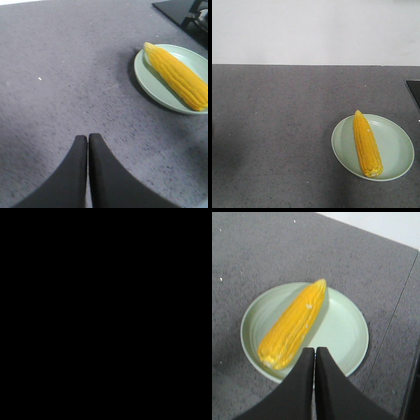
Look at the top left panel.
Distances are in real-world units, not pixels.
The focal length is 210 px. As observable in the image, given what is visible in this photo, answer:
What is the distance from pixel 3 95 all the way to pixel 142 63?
28.3 centimetres

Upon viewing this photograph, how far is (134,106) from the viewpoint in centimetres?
39.9

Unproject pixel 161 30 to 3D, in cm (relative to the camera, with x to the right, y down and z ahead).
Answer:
(15.6, -20.1, 59.3)

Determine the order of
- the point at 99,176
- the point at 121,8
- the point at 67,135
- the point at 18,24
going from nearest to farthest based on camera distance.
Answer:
the point at 99,176 < the point at 67,135 < the point at 18,24 < the point at 121,8

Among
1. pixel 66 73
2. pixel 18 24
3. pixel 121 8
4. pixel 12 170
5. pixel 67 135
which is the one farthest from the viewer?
pixel 121 8

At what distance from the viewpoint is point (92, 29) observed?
527mm

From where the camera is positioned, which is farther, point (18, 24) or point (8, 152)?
point (18, 24)

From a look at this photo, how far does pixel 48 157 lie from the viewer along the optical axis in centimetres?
30.1

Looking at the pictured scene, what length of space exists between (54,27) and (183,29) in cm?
36.3

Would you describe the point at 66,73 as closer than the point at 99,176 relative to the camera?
No

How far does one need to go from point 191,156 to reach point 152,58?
20.4 cm

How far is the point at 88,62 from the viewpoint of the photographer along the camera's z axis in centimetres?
44.7

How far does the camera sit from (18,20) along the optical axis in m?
0.486

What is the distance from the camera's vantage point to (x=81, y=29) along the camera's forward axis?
0.515m

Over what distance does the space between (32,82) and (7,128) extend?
102mm

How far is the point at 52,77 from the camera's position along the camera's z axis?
397mm

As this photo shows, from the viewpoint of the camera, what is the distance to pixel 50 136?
1.054 ft

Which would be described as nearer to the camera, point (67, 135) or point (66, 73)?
point (67, 135)

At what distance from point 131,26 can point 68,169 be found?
55.2 centimetres

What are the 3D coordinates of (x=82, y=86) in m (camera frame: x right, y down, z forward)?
(-0.041, -0.032, 0.399)

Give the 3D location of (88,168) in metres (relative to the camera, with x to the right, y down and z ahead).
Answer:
(-0.008, 0.032, 0.106)

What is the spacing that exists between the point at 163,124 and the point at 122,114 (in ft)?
0.243

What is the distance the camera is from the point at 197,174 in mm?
342
